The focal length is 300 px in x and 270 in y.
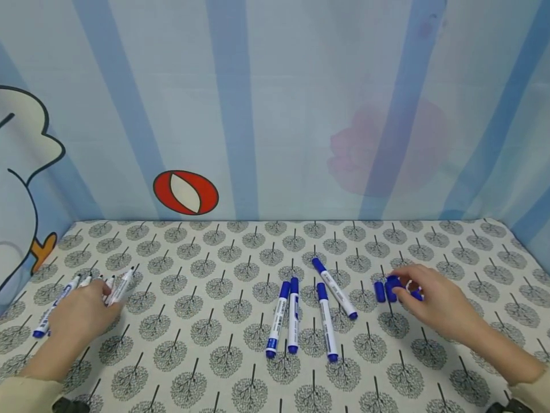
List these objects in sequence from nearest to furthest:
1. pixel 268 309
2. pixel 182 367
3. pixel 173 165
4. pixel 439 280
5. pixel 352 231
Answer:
pixel 439 280 < pixel 182 367 < pixel 268 309 < pixel 173 165 < pixel 352 231

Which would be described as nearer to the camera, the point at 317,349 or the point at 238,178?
the point at 317,349

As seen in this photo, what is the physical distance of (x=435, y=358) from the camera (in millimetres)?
451

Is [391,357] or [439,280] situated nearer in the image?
[439,280]

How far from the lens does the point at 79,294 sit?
41.6cm

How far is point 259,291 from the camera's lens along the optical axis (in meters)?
0.546

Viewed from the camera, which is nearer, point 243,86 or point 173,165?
point 243,86

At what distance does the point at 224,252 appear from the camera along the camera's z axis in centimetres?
61.9

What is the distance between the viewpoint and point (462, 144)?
1.822ft

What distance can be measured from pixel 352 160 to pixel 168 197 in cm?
40.4

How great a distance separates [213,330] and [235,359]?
63 mm

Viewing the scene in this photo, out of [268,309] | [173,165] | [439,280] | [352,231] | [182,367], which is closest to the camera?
[439,280]

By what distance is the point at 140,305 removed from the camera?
1.711ft

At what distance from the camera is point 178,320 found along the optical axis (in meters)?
0.499

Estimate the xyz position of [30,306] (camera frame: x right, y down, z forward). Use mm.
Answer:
(-428, 194, 516)

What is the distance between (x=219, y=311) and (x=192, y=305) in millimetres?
50

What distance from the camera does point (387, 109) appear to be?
50.6cm

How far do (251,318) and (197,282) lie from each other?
133mm

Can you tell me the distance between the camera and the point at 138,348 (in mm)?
464

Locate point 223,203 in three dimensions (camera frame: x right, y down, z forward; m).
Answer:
(-0.116, -0.007, 0.667)

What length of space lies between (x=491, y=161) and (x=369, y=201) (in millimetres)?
244

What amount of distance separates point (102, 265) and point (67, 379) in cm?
22.4

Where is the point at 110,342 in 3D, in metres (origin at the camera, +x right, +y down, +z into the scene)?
(-0.261, 0.238, 0.467)
